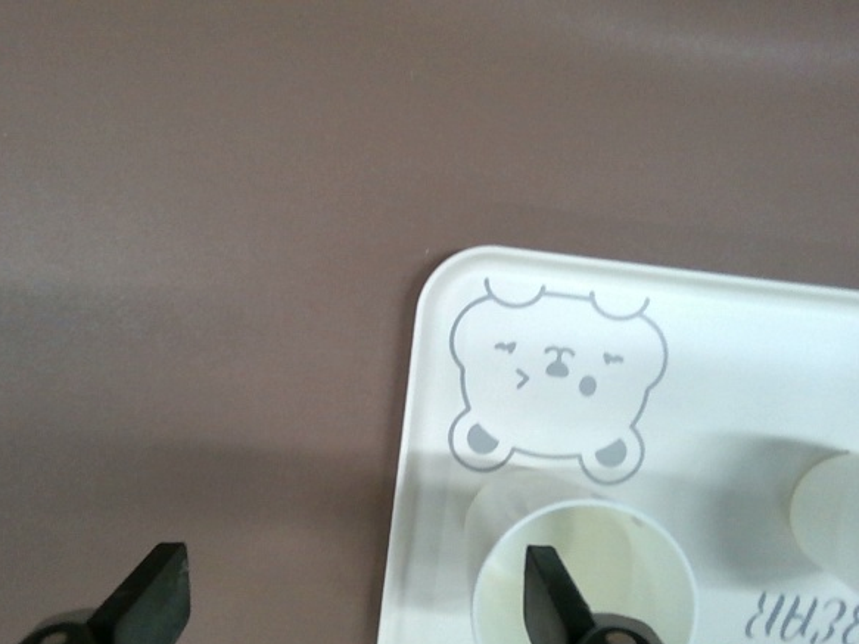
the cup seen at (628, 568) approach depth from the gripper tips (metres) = 0.065
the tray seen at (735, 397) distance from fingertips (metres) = 0.208
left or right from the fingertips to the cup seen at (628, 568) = right
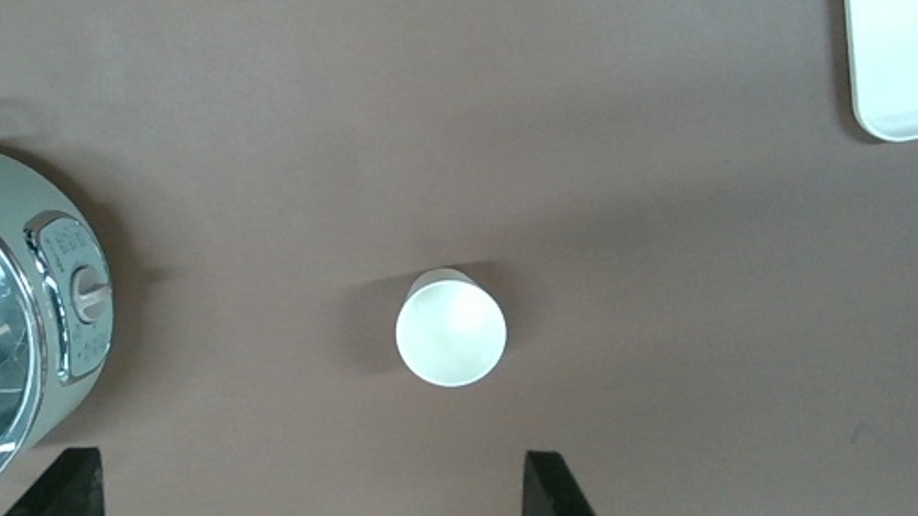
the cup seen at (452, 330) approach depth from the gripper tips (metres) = 0.332
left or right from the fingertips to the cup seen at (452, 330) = right
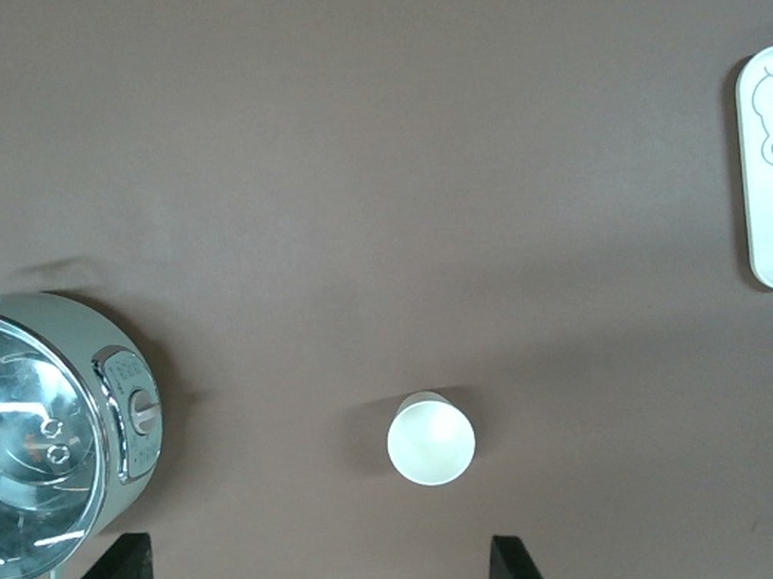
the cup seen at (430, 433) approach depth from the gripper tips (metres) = 0.338
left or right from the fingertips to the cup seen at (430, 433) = right
